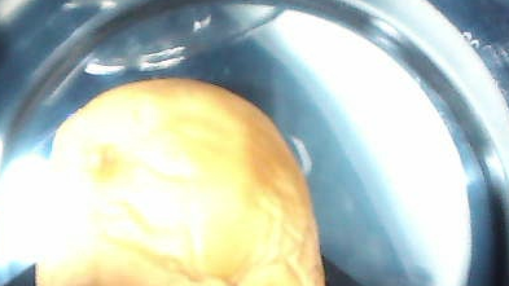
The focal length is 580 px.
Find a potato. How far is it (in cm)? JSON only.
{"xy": [183, 273], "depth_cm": 8.6}
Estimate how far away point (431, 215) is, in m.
0.13
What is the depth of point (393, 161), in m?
0.14
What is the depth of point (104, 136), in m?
0.10
